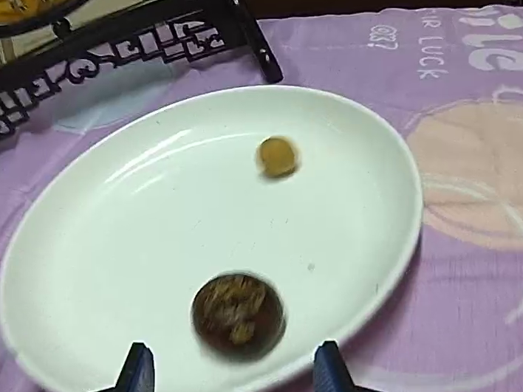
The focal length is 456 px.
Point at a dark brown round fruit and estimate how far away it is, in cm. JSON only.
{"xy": [238, 318], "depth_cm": 19.6}
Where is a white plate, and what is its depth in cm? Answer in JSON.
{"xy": [133, 238], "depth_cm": 29.5}
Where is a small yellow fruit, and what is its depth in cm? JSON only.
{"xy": [279, 157], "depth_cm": 28.9}
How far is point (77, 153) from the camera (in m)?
0.425
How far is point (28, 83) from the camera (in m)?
0.445
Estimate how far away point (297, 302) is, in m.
0.222
